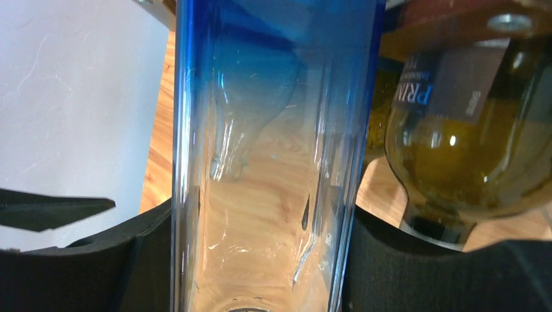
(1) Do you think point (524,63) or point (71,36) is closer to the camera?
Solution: point (524,63)
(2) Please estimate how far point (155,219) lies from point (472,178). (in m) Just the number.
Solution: 0.120
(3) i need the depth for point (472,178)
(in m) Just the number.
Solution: 0.109
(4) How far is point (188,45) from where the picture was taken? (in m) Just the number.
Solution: 0.086
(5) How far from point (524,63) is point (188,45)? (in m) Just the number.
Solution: 0.108
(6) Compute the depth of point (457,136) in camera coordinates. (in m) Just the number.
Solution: 0.106
